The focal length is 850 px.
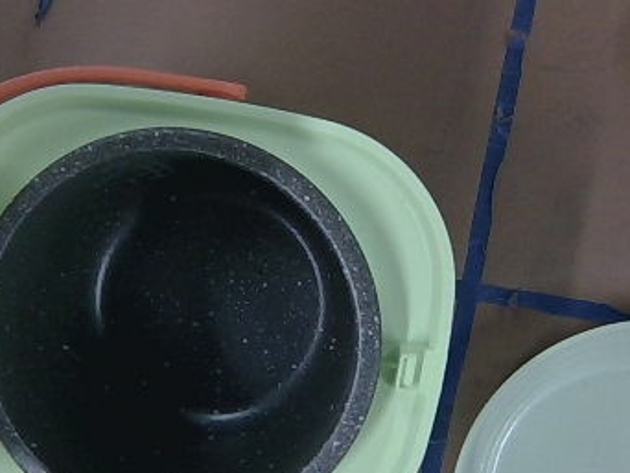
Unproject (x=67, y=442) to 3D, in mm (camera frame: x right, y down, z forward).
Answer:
(-95, 79, 321)

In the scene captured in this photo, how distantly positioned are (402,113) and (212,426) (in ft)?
0.625

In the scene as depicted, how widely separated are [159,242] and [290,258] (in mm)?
61

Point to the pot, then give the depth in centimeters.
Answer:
(170,337), 39.2 centimeters

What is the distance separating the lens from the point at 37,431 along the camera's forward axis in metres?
0.308

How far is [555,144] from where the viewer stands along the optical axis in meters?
0.453

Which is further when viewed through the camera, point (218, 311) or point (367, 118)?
point (367, 118)

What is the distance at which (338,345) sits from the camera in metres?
0.336

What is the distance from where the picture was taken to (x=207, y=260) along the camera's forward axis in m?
0.390

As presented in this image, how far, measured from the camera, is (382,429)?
12.10 inches

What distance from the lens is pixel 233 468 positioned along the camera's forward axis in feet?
1.091

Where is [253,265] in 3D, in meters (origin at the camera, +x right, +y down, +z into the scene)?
(-0.028, 0.014, 0.388)

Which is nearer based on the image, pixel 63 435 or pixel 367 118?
pixel 63 435

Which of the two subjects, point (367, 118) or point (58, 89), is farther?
point (367, 118)

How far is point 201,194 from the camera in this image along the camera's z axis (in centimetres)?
38.1

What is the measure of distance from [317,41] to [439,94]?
69 millimetres

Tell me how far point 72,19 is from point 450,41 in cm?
19.7

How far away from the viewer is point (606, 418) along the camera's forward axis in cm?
45.0
